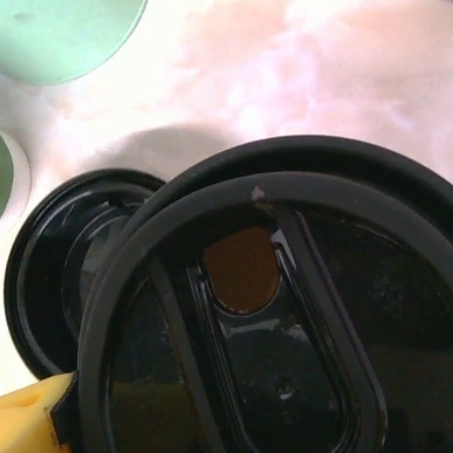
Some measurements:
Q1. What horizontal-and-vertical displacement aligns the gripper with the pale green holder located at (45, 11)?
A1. Shift 10.1 centimetres to the left and 7.2 centimetres up.

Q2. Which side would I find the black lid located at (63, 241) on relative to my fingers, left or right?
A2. Easy: left.

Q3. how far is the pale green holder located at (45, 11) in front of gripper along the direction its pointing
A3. 13.5 centimetres or so.

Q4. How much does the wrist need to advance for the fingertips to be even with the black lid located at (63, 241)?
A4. Around 9.9 centimetres forward.

